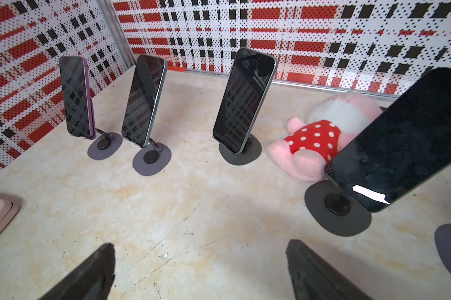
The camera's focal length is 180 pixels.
In the image, does the black phone at column 400, row 151 appear to the left of the gripper? (yes/no)
Answer: no
Getting the phone stand at column 151, row 160 to the black phone at column 400, row 151 means moving it which way on screen, right or left?
Answer: right
To line up with the round matte grey stand at column 347, row 225, should the gripper head left or head right?
Answer: right
With the black phone at column 400, row 151 as the fixed target, is the round matte grey stand at column 347, row 225 moved down or up in the image?
Answer: up
Does moving the gripper forward 60 centimeters result in the fingertips stopping short of the phone stand at column 151, row 160? (yes/no)
Answer: no
To get the phone stand at column 151, row 160 over to the round matte grey stand at column 347, row 225, would it have to move closer to the camera or farther from the camera?
Answer: closer
Quick one: in the image, is the phone stand at column 151, row 160 down or up from the round matte grey stand at column 347, row 225?
Answer: up
With respect to the camera, is the phone stand at column 151, row 160 moved farther or closer when it's brought to the black phone at column 400, row 151?
Answer: closer
